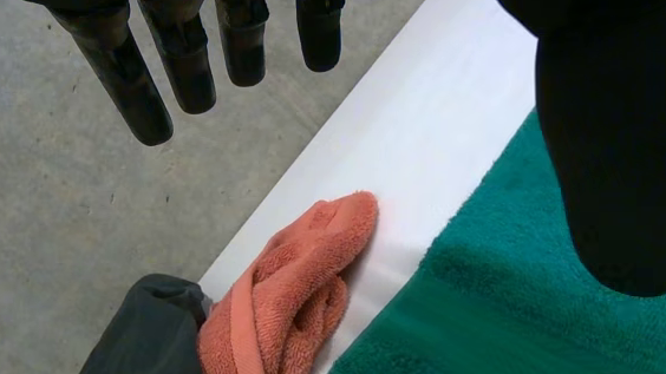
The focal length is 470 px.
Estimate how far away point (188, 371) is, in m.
0.258
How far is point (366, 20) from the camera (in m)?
0.672
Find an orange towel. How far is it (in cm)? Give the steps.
Pixel: (265, 333)
Opposite edges: (200, 335), (311, 368)
Size in pixels = sqrt((311 - 200)^2 + (368 - 335)^2) = 116 px
Real size ≈ 7.1 cm
Depth = focal length * real size / size in pixels = 470 * 7.1 / 116 = 28.8 cm
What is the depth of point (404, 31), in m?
0.678
